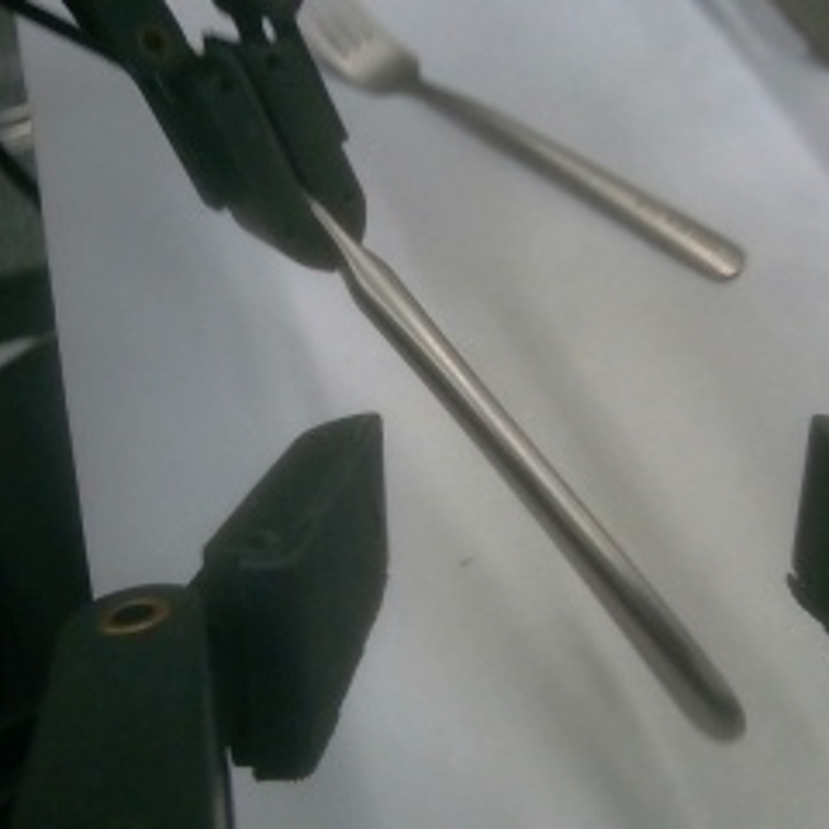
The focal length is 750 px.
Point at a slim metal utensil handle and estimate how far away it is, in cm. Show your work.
Position in the image: (664, 644)
Edges: (312, 205), (736, 733)
Apparent size = √((736 − 312)² + (733 − 205)²) = 677 px
Actual size ≈ 14.5 cm
Depth = focal length × actual size ÷ apparent size = 750 × 14.5 ÷ 677 = 16.1 cm
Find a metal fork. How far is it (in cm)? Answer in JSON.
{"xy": [343, 32], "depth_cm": 27.3}
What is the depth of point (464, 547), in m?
0.19
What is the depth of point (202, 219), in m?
0.24
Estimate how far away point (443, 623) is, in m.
0.18
